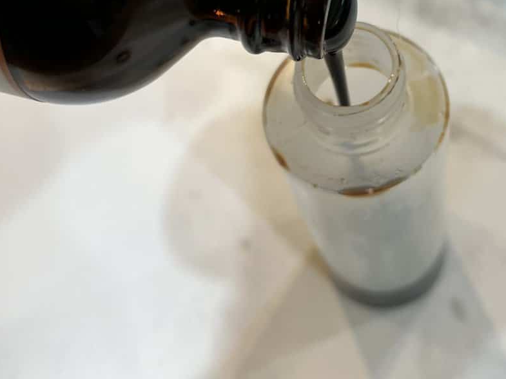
<question>which is deeper the surface at [282, 223] or the small clear glass bottle at [367, 163]
Tell me briefly.</question>
<answer>The surface at [282, 223], I'd say.</answer>
<question>distance the surface at [46, 11] and the small clear glass bottle at [367, 163]
Tell me briefly.</question>
<answer>Straight line: 7.6 centimeters.</answer>
<question>I wonder if the surface at [358, 158] is further away from the camera than the surface at [46, 11]. Return a boolean.</question>
<answer>True</answer>
<question>Estimate the distance between the camera and the surface at [81, 374]. Tell me briefly.</question>
<answer>25.7 centimeters from the camera.</answer>
